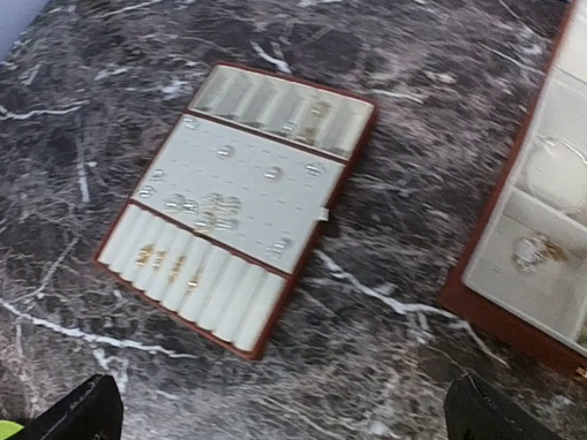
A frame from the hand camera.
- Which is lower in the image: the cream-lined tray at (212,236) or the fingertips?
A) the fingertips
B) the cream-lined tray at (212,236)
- A) the fingertips
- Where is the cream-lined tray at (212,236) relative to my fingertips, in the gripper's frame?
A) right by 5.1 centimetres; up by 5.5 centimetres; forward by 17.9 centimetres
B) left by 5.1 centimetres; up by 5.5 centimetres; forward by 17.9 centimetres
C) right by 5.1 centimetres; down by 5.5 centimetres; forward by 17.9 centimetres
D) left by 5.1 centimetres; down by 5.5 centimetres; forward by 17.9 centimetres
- D) left by 5.1 centimetres; down by 5.5 centimetres; forward by 17.9 centimetres
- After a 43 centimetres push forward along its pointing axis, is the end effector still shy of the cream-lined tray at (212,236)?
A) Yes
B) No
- B) No
